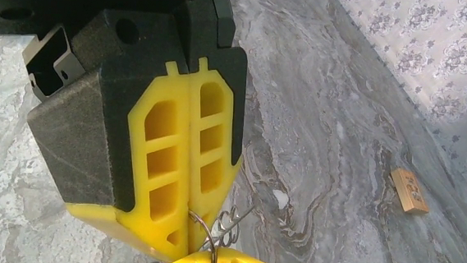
Checking: how far is the small wooden tag seen at column 414, row 203 from my camera right now?
[a] 72.5 cm
[b] 40.4 cm

b

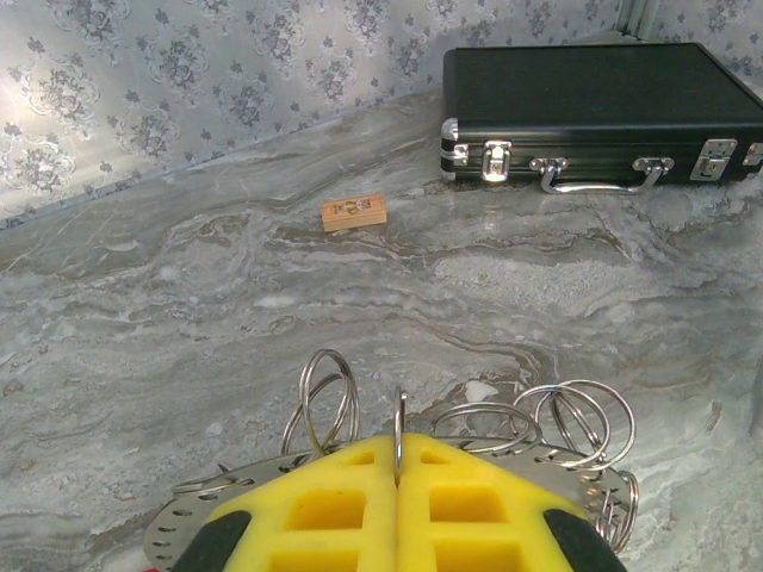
Checking: how far is the black latched case seen at column 628, row 118 from my camera right now?
[a] 42.2 cm
[b] 10.1 cm
[c] 20.6 cm
[d] 5.0 cm

a

